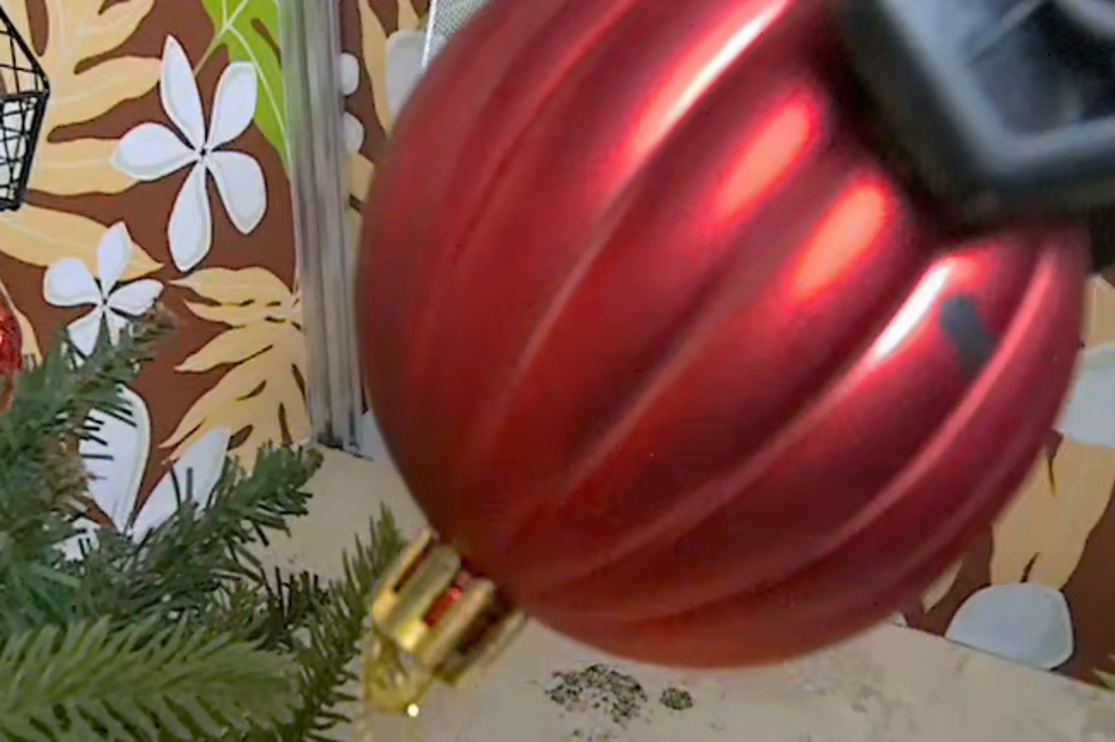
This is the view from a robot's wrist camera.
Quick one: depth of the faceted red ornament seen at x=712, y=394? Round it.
The depth is 7 centimeters.
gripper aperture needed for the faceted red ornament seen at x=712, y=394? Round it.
Just about 4 centimeters.
